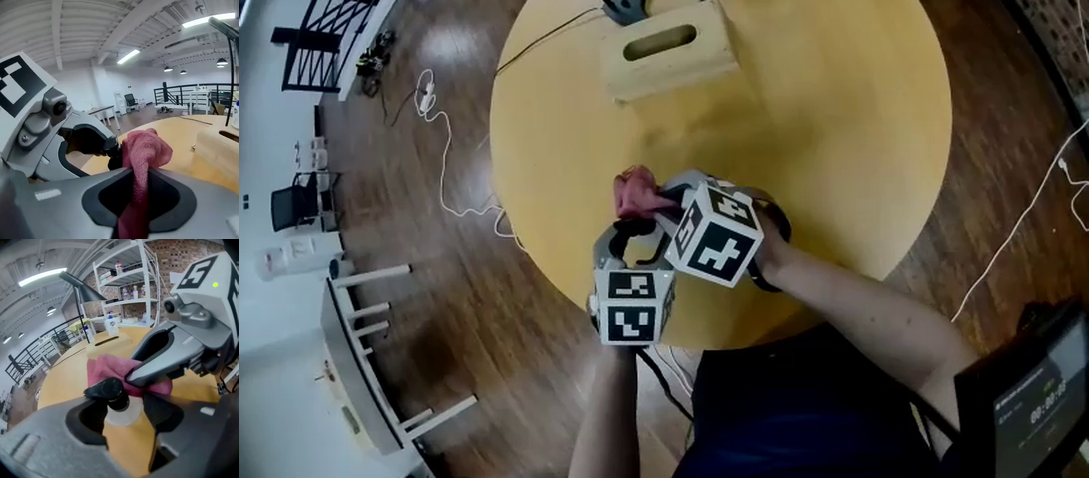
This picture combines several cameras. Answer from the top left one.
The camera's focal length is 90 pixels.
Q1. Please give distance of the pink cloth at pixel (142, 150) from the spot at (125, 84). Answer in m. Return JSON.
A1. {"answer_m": 4.51}

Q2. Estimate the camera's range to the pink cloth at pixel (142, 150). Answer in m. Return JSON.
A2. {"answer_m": 0.10}

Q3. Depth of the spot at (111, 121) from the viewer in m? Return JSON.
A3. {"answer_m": 3.60}

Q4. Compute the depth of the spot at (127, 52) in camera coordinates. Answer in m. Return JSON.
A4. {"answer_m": 3.29}

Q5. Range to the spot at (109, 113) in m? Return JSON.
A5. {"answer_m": 3.84}

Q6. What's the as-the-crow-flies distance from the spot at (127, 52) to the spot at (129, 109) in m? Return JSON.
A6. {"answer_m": 2.66}

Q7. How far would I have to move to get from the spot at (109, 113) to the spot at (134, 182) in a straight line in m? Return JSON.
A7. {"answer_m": 3.80}

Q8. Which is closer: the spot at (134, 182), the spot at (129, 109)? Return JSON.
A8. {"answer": "spot at (134, 182)"}

